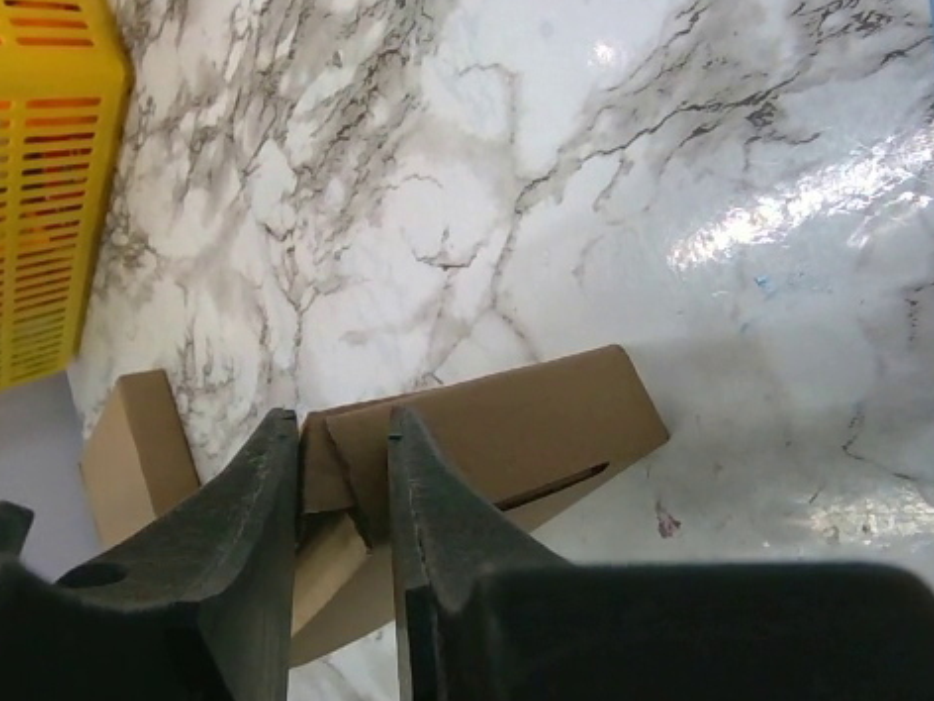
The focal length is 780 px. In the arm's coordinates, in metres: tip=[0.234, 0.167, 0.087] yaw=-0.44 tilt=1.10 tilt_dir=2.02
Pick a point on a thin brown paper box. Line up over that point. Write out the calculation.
Thin brown paper box: pixel (543, 432)
Going straight down, the gripper lands at: (360, 426)
Gap right in the picture ≈ 0.010 m
Gap up in the picture ≈ -0.007 m
Picture right, in the arm's axes = (cos(yaw), sin(yaw)) = (cos(-0.44), sin(-0.44)) = (0.905, -0.426)
Picture up, in the arm's axes = (-sin(yaw), cos(yaw)) = (0.426, 0.905)
Move = gap right * picture right + gap up * picture up = 0.010 * (0.905, -0.426) + (-0.007) * (0.426, 0.905) = (0.006, -0.011) m
New position = tip + move = (0.234, 0.167) + (0.006, -0.011) = (0.240, 0.156) m
Distance to move = sqrt(0.006^2 + (-0.011)^2) = 0.013 m
Lined up to begin with (within 0.02 m)? 0.013 < 0.02, so yes
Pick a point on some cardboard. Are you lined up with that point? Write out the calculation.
Cardboard: pixel (139, 472)
Going straight down, the gripper lands at: (360, 426)
Gap right in the picture ≈ -0.326 m
Gap up in the picture ≈ -0.155 m
Picture right, in the arm's axes = (cos(yaw), sin(yaw)) = (cos(-0.44), sin(-0.44)) = (0.905, -0.426)
Picture up, in the arm's axes = (-sin(yaw), cos(yaw)) = (0.426, 0.905)
Move = gap right * picture right + gap up * picture up = -0.326 * (0.905, -0.426) + (-0.155) * (0.426, 0.905) = (-0.361, -0.001) m
New position = tip + move = (0.234, 0.167) + (-0.361, -0.001) = (-0.127, 0.166) m
Distance to move = sqrt((-0.361)^2 + (-0.001)^2) = 0.361 m
Lined up (within 0.02 m)? 0.361 >= 0.02, so no
